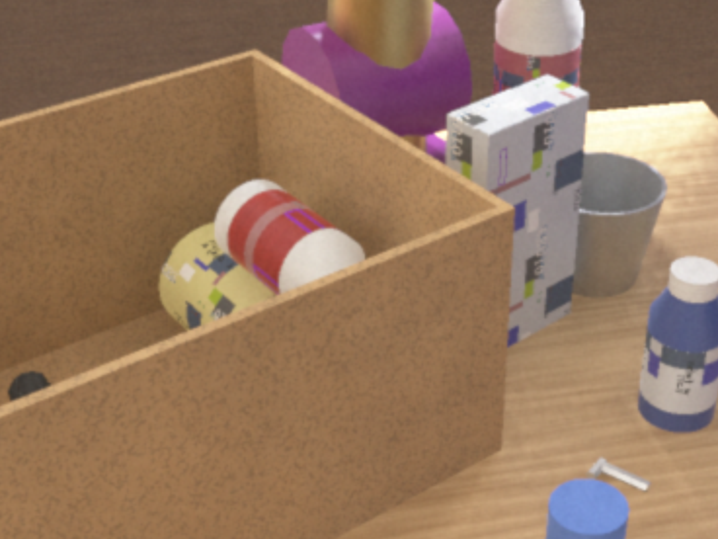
* **the box at <533, 176>–the bottle at <281, 237> distance:** 17 cm
* **closest to lens, the bottle at <281, 237> or the spot at pixel <572, 8>:** The bottle at <281, 237>
* **distance from the spot at pixel <547, 291> to the spot at pixel <61, 260>:** 32 cm
* **the box at <533, 176> depth:** 82 cm
* **camera range to the spot at pixel <553, 254>:** 87 cm
